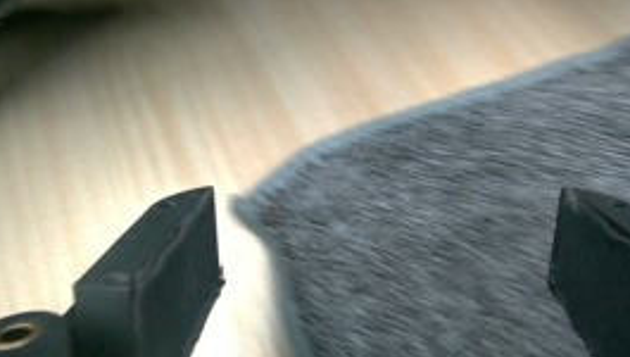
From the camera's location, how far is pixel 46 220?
16.4 centimetres

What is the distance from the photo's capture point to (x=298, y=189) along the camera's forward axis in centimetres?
16.1

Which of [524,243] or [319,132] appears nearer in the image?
[524,243]

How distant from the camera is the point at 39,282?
155 millimetres

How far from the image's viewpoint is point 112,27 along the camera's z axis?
19.6 cm

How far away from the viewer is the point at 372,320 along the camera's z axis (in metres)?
0.142

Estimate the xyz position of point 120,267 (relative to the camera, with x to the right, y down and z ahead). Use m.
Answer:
(-0.026, 0.012, 0.070)

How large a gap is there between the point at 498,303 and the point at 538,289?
0.012m

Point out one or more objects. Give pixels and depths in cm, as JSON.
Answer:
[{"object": "blurred cloth", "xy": [552, 124], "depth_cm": 16.3}]

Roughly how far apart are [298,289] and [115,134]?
82 mm

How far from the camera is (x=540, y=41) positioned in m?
0.178

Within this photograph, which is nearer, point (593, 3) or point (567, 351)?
point (567, 351)

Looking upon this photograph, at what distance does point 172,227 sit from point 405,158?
97mm

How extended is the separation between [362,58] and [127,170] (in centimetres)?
8.7

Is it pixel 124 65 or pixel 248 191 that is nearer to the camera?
pixel 248 191

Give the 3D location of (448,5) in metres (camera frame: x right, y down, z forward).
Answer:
(0.049, -0.063, 0.188)

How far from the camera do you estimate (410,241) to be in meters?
0.150

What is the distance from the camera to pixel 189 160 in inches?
6.64
